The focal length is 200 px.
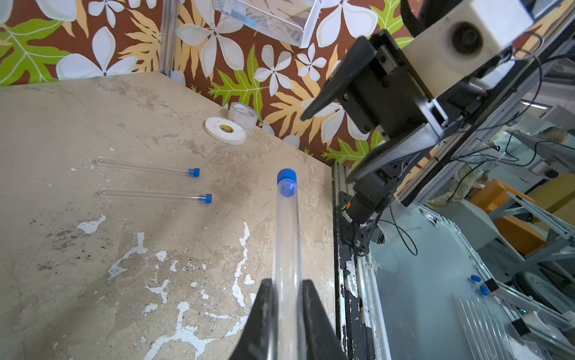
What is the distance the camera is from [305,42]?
0.574 metres

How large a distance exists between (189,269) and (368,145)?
68.1 cm

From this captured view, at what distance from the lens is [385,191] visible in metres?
0.452

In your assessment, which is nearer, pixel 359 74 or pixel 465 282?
pixel 359 74

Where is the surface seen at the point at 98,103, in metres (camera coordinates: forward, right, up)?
(0.452, -0.421, 0.155)

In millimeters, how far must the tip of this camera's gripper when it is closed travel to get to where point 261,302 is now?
21

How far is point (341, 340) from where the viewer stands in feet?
1.001

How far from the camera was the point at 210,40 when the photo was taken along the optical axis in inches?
27.53

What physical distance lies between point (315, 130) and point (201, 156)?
44.3cm

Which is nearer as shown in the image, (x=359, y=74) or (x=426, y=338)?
(x=359, y=74)

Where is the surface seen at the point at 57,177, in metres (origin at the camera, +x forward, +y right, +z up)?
(0.296, -0.337, 0.000)

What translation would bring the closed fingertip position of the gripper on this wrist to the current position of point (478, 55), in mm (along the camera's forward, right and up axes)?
(30, 119, 122)

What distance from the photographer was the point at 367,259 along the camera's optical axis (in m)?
0.460

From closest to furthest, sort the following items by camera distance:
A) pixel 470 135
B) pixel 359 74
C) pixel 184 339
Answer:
pixel 359 74 → pixel 184 339 → pixel 470 135

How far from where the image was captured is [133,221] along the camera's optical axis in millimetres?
297

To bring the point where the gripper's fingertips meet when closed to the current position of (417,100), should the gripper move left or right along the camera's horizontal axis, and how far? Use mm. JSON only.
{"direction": "right", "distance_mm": 112}

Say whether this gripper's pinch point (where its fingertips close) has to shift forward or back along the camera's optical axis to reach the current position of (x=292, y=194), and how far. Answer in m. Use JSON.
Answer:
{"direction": "forward", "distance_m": 0.044}

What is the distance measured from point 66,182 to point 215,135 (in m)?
0.308

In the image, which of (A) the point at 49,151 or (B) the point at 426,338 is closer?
(A) the point at 49,151

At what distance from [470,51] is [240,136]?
539 millimetres

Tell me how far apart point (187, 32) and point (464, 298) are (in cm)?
112.1

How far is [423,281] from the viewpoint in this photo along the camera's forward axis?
1.618 feet

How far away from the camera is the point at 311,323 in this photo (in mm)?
67

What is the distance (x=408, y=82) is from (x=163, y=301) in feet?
1.124

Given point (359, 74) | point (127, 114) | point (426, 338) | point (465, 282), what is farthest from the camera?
point (465, 282)

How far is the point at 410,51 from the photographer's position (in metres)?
0.171

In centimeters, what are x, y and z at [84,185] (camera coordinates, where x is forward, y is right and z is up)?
(30.4, -30.5, -1.1)
